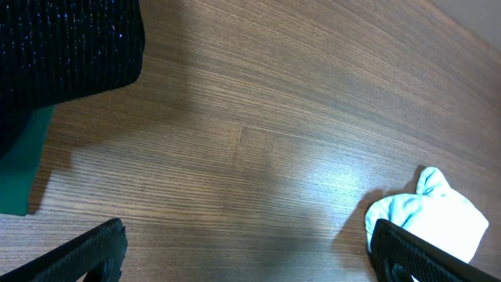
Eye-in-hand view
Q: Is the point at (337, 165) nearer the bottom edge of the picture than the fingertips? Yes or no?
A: No.
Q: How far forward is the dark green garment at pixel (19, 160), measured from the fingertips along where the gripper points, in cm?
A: About 7.2 cm, forward only.
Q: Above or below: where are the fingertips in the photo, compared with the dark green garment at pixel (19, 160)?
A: In the photo, the fingertips are below the dark green garment at pixel (19, 160).
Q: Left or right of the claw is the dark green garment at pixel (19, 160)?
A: Hmm, left.
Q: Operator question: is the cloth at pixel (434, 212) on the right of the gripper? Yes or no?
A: Yes.
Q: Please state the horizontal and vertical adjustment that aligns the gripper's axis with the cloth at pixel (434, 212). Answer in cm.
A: It's 24.0 cm right and 15.6 cm down in the gripper's frame.
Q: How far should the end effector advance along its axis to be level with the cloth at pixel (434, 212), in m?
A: That'd be 0.185 m.
